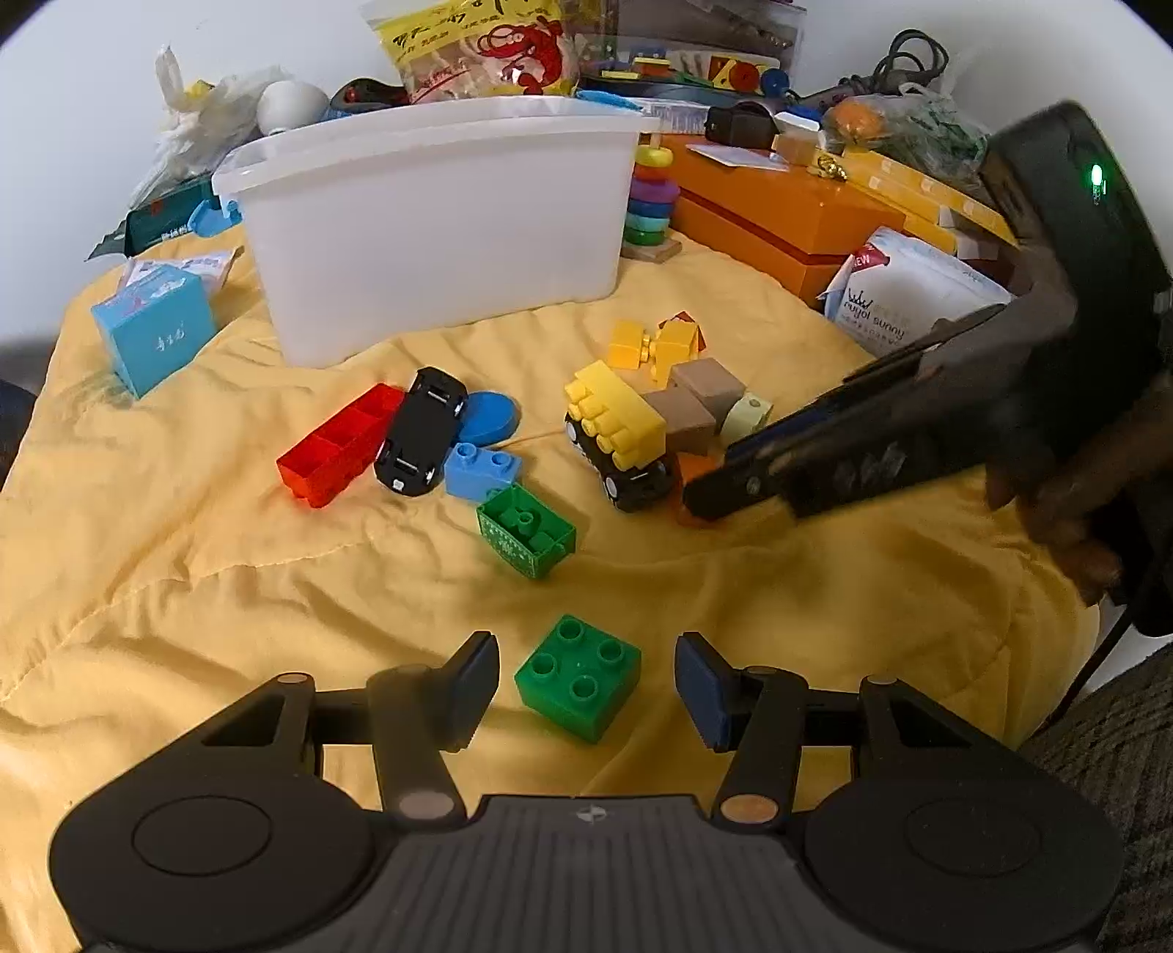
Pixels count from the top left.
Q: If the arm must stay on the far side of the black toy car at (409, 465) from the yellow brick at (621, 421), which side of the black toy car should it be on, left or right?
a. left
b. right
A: a
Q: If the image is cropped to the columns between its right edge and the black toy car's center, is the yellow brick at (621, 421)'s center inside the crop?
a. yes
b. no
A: a
